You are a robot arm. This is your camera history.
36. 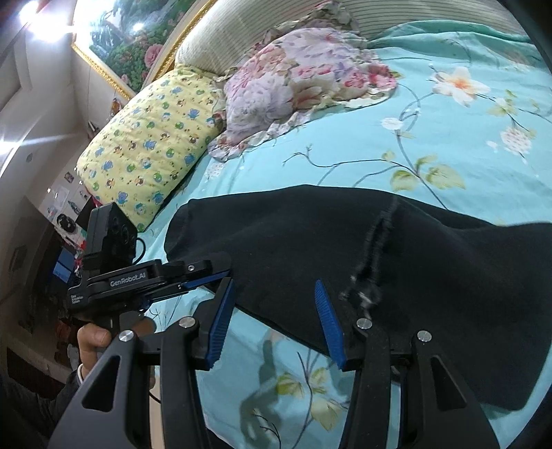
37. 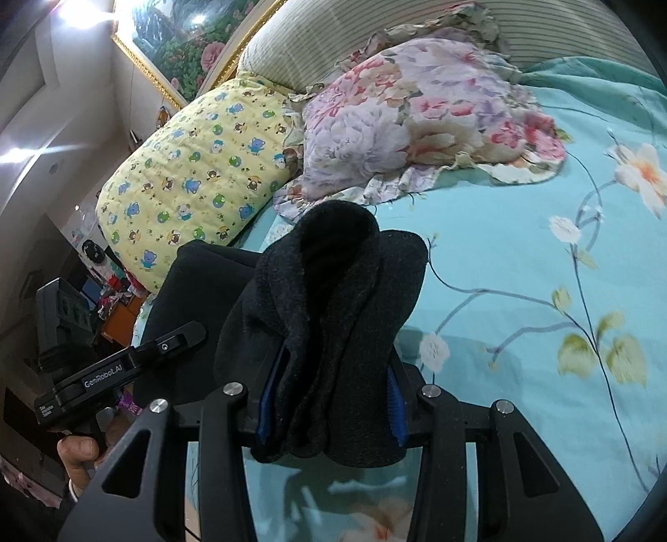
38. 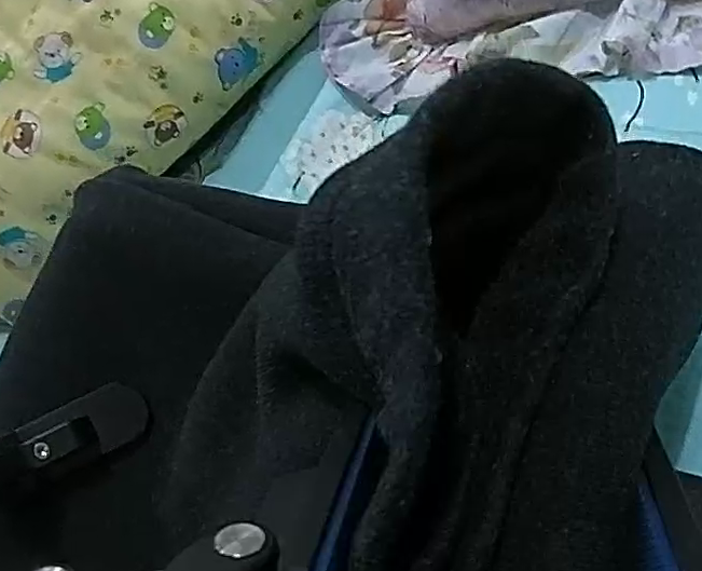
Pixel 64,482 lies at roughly 19 cm from the camera.
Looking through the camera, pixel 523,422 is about 9 cm away.
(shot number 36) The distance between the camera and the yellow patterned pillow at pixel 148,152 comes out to 48 cm.
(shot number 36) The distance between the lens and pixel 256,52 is 40 cm.
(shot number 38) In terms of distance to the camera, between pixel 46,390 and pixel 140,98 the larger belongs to pixel 140,98.
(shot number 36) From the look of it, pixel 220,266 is 19 cm from the camera.
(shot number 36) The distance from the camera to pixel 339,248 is 18 cm.
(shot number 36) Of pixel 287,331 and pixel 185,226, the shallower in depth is pixel 287,331.
